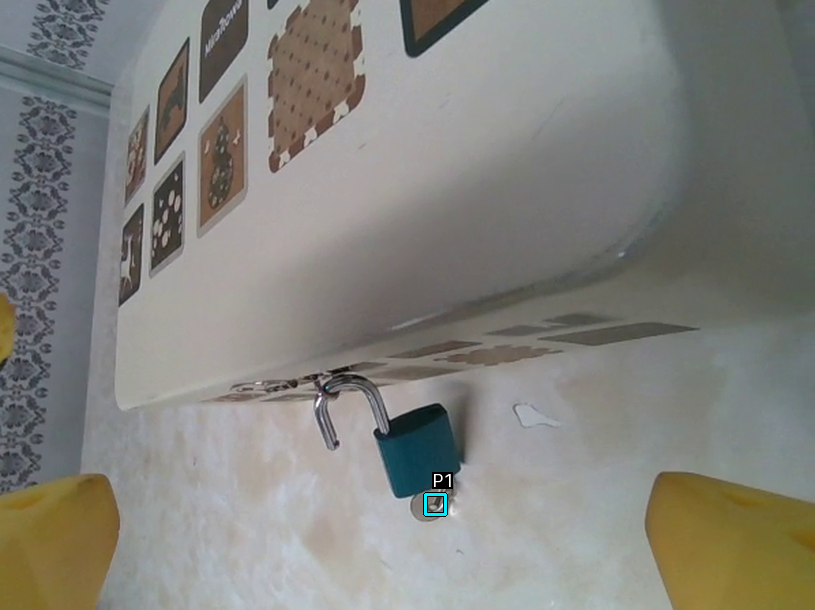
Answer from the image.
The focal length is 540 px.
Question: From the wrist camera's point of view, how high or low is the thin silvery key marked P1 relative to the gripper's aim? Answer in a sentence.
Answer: I'd say 7.6 centimeters down.

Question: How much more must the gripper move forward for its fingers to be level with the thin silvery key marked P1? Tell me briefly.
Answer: 7.0 centimeters or so.

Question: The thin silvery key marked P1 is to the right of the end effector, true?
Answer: yes

